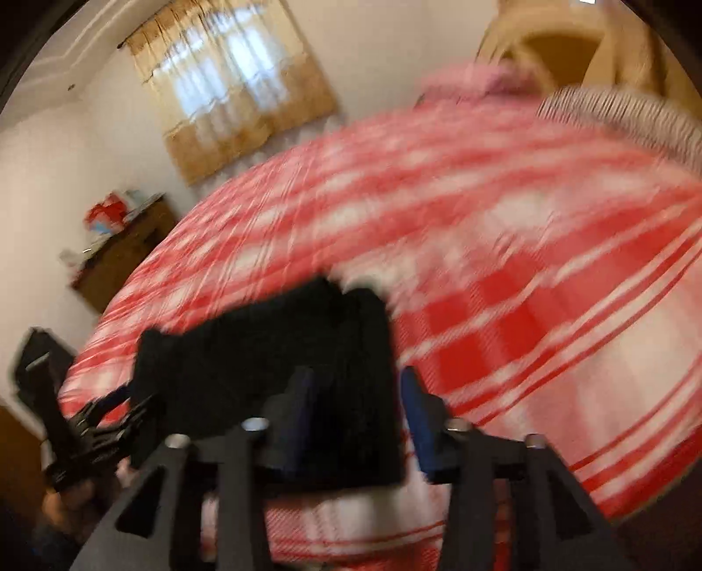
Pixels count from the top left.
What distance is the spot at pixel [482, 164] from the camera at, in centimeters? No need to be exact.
approx. 33 cm
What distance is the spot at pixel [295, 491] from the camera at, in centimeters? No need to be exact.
approx. 12 cm
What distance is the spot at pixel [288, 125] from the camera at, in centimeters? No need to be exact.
approx. 173 cm
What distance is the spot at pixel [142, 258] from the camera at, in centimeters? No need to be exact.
approx. 171 cm
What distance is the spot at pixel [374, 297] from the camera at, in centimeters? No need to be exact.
approx. 19 cm
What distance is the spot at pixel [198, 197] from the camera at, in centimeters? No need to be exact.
approx. 204 cm
